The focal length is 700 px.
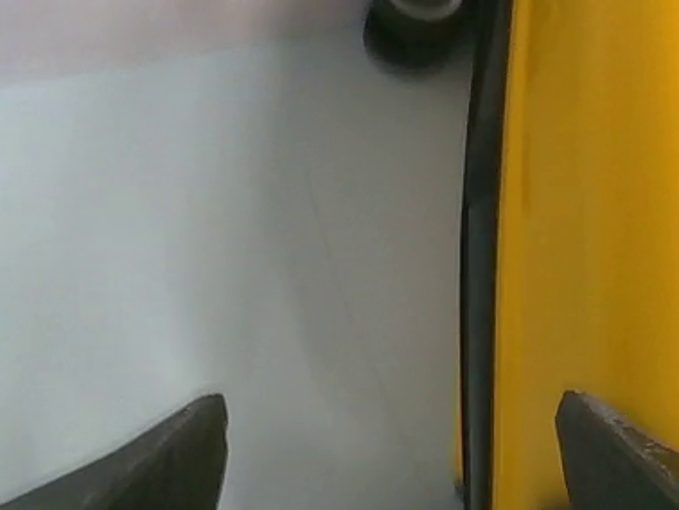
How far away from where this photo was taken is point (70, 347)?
1.076ft

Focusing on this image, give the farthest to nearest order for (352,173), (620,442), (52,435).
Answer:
1. (352,173)
2. (52,435)
3. (620,442)

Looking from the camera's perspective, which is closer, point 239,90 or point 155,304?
point 155,304

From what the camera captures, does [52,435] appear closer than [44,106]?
Yes

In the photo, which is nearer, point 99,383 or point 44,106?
point 99,383

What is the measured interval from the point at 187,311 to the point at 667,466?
0.272 meters

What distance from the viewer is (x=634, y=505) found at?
9.3 centimetres

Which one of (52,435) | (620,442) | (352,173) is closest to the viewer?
(620,442)

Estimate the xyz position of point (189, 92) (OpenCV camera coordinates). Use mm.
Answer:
(-80, -87, 393)

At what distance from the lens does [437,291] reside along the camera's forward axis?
341 millimetres

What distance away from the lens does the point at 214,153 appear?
1.240ft

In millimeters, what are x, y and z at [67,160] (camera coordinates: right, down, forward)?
(-136, -47, 370)

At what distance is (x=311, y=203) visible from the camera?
0.365m

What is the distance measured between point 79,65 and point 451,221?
0.702ft

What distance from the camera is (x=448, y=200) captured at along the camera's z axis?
362mm

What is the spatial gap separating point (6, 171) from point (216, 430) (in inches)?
10.97

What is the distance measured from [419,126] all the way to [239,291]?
0.131m

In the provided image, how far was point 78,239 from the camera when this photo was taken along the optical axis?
352 mm

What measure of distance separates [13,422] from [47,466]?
0.082 feet

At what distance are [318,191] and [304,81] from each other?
0.226 ft

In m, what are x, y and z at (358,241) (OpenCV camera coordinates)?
(0.010, -0.006, 0.353)

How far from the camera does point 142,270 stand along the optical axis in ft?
1.137

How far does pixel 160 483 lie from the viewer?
0.340 feet
